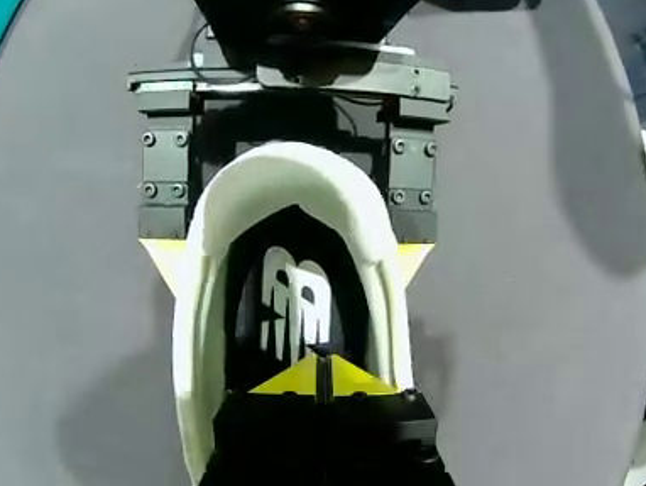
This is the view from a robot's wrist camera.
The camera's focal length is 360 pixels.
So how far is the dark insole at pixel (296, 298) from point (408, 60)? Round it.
Somewhere around 0.11 m.
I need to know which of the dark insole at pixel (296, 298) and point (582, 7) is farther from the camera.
The more distant is point (582, 7).
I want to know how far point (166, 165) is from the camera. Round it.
Estimated at 0.13 m.
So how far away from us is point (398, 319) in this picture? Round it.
That's 0.10 m.
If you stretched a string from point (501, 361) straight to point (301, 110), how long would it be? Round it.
It's about 0.20 m.
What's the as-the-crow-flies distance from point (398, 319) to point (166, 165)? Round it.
roughly 0.10 m
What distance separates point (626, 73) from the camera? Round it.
I'd say 0.24 m.
